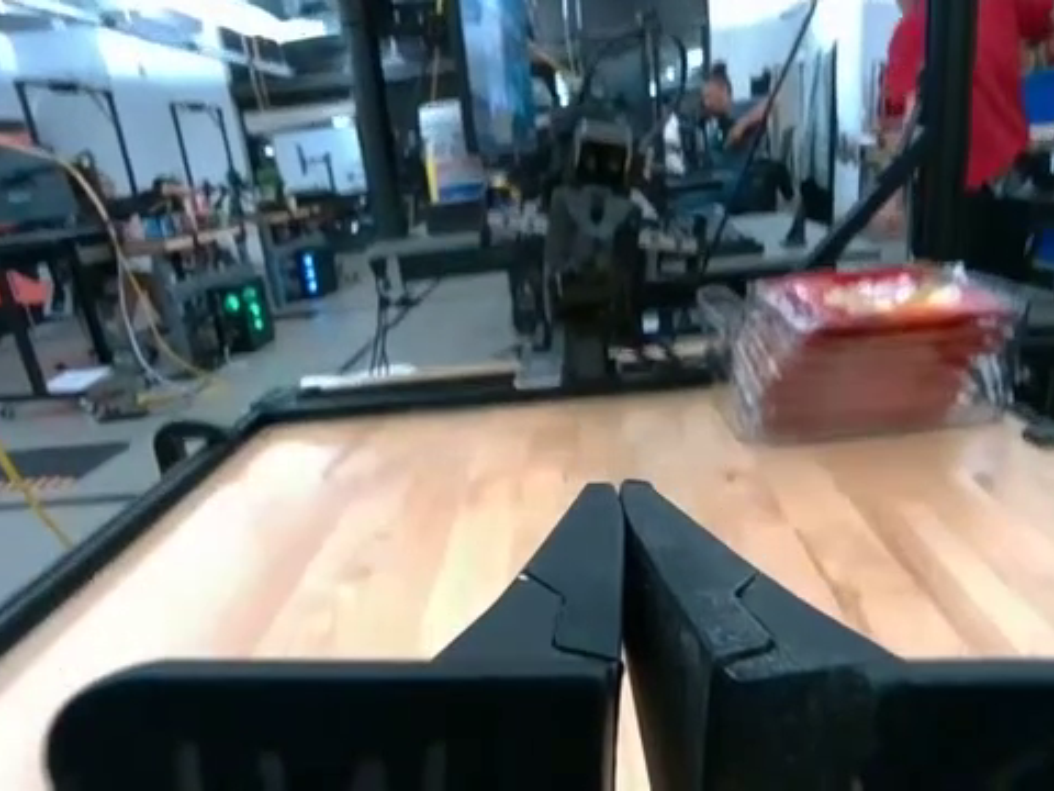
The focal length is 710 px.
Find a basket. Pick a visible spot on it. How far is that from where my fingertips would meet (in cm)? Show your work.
Where the fingertips would meet: pixel (622, 527), depth ≈ 11.0 cm
Basket: pixel (875, 350), depth ≈ 56.1 cm
Ahead = object depth - fingertip depth = 56.1 - 11.0 = 45.1 cm
Right of the fingertips ≈ 24.2 cm
Down from the fingertips ≈ -6.0 cm
Distance = sqrt(ahead^2 + right^2 + down^2) = sqrt(45.1^2 + 24.2^2 + (-6.0)^2) = 51.5 cm
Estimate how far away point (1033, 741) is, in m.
0.035
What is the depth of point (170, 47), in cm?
489.3
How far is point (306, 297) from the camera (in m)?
5.599
